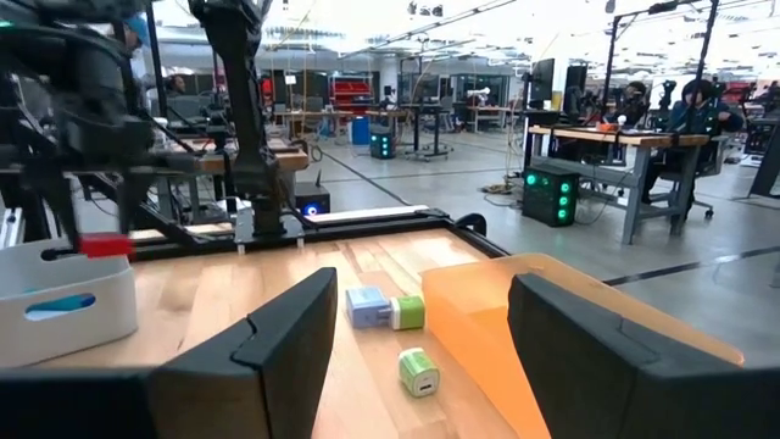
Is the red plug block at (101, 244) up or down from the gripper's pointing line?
down

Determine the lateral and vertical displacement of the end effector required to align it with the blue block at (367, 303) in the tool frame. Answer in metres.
left 0.037 metres / down 0.214 metres

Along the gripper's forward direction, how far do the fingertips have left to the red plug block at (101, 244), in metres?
~0.255 metres

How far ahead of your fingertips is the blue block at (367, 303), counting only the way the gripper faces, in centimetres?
~32.1 centimetres

